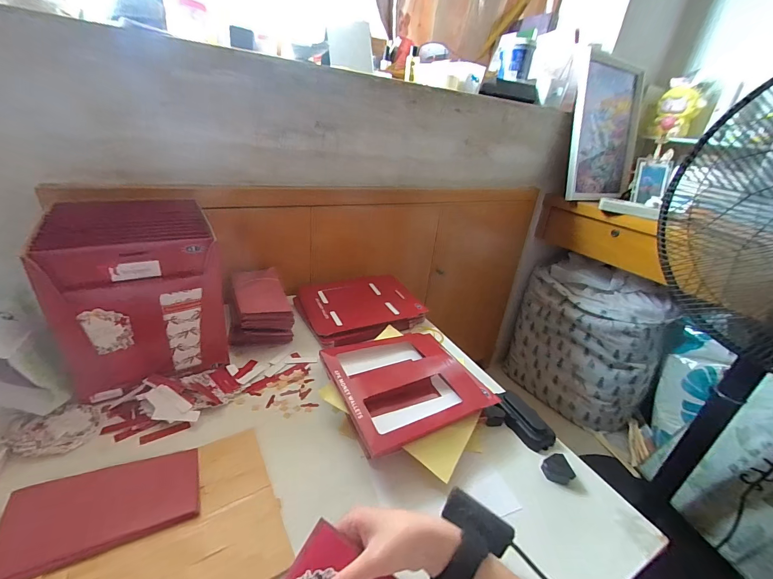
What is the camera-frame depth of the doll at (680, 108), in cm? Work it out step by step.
Opposite edges: (691, 79), (656, 138)
Physical span across the view ≈ 24.6 cm
Span in pixels = sqrt((691 - 656)^2 + (138 - 79)^2) = 69 px
Focal length ≈ 340 px
Depth = focal length * physical span / span in pixels = 340 * 24.6 / 69 = 121.2 cm
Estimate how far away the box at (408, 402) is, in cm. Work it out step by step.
Opposite edges: (364, 451), (492, 392)
Physical span across the view ≈ 23.2 cm
Span in pixels = sqrt((492 - 364)^2 + (451 - 392)^2) = 141 px
Depth = focal length * physical span / span in pixels = 340 * 23.2 / 141 = 55.9 cm
